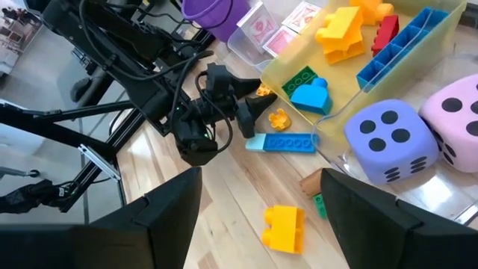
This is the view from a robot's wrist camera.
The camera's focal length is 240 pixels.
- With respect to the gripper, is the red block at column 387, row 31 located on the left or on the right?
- Easy: right.
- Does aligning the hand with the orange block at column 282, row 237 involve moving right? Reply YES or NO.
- YES
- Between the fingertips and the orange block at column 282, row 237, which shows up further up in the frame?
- In the frame, the fingertips appear further up.
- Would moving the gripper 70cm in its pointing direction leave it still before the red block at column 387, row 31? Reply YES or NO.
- NO
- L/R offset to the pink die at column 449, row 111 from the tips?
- It comes to 20.7cm to the right.
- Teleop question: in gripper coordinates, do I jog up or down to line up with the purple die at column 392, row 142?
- It's down.
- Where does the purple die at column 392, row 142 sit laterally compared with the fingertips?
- Maybe 16.0cm to the right.
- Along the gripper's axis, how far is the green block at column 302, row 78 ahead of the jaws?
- 35.9cm from the fingertips.
